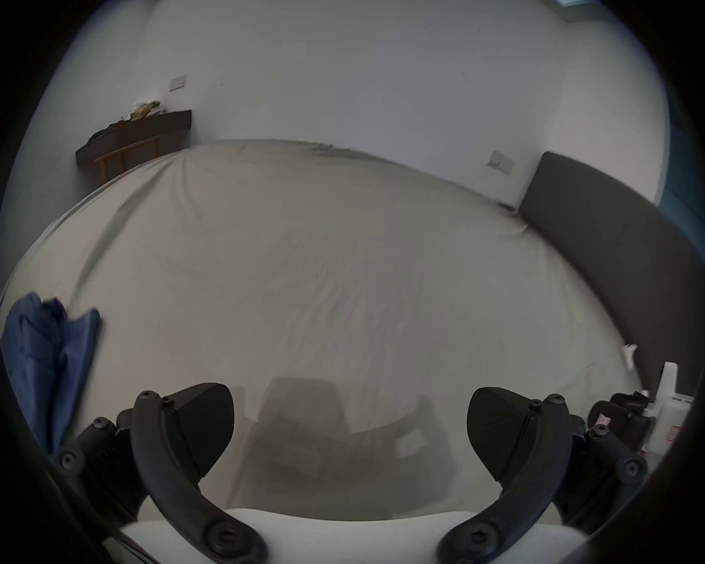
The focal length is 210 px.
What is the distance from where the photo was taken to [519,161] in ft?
2.815

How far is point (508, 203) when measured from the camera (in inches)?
41.26

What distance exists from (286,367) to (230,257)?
0.469 feet

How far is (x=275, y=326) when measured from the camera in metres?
0.159

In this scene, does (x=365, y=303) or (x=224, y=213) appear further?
(x=224, y=213)

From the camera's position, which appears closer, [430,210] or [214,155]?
[430,210]

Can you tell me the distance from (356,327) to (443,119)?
1215 mm

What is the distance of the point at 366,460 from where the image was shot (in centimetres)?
9.8

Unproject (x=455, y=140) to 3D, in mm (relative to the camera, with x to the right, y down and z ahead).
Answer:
(562, -784, 884)

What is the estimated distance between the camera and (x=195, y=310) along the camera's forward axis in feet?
0.483

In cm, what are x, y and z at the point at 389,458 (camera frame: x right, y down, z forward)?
(2.3, 11.1, 10.0)

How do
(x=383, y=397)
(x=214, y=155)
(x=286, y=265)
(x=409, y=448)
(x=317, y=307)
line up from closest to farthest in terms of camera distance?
(x=409, y=448), (x=383, y=397), (x=317, y=307), (x=286, y=265), (x=214, y=155)

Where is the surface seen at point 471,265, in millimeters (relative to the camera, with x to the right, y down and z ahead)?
(194, -29, 307)

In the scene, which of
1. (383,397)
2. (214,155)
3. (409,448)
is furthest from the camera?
(214,155)

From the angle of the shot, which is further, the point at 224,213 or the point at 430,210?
the point at 430,210

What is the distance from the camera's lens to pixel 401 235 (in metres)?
0.326

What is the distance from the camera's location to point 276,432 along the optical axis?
0.101 meters

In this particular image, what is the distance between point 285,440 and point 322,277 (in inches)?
6.02

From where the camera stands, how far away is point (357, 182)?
0.516 meters

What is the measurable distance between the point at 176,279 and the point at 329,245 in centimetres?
18.3

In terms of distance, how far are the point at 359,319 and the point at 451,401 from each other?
10.5 centimetres

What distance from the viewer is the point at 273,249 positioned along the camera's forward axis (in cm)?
23.1

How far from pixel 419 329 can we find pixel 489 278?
0.641ft
